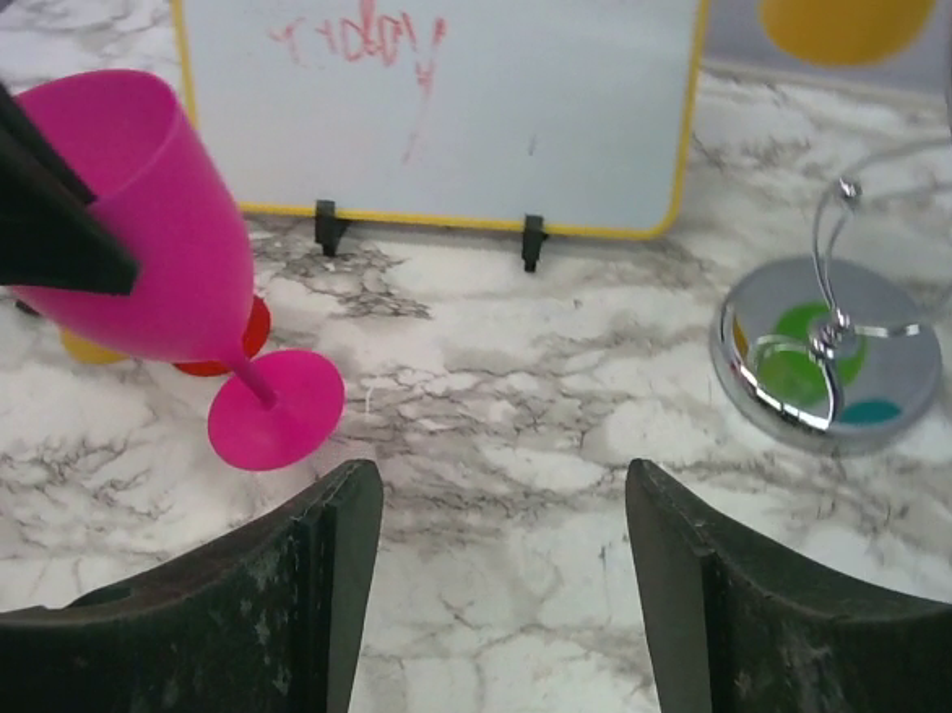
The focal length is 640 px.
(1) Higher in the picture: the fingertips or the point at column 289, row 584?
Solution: the fingertips
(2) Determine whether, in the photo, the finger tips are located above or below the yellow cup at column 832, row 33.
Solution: below
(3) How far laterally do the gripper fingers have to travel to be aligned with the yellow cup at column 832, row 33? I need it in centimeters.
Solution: 15.5 cm right
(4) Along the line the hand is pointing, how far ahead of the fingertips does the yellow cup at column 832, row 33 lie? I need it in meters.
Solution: ~0.247 m
